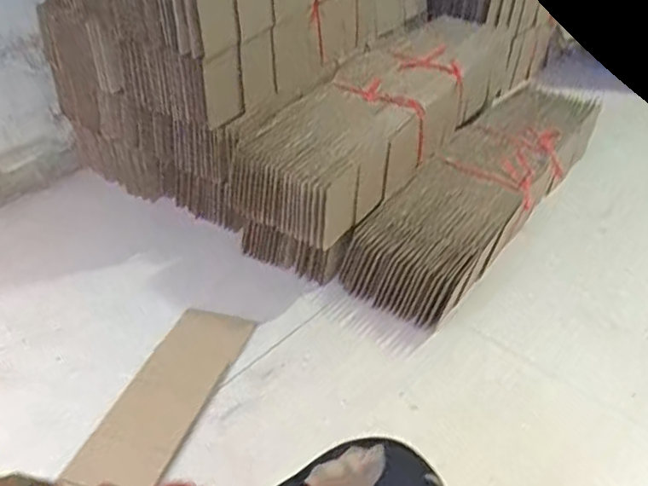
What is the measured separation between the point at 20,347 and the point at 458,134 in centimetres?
90.2

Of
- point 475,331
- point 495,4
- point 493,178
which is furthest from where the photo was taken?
point 495,4

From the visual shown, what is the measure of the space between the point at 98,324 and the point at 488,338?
675 millimetres

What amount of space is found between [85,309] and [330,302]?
433 mm

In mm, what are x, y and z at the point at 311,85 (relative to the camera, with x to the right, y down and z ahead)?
(-24, -311, 1303)

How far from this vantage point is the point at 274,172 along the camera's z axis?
1.110 metres

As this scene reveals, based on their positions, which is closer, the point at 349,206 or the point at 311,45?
the point at 349,206

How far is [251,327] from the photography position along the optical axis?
1137mm

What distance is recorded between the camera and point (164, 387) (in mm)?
1073

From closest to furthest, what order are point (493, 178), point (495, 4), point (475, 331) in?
point (475, 331) < point (493, 178) < point (495, 4)

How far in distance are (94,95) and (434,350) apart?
2.709 feet

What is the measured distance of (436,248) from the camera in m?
1.117

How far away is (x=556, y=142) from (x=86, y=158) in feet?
3.319

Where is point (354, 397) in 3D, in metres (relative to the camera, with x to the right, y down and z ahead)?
(0.047, 0.240, 1.024)

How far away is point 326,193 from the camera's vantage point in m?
1.068

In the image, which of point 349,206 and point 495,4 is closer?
point 349,206

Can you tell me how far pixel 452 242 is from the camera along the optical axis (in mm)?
1126

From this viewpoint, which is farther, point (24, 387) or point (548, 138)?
point (548, 138)

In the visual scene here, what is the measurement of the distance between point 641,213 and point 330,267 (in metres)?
0.664

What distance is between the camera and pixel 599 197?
136.6cm

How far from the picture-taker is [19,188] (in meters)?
1.463

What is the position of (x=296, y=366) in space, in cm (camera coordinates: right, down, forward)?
(-4.5, 20.0, 106.9)

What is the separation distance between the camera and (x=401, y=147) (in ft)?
3.751
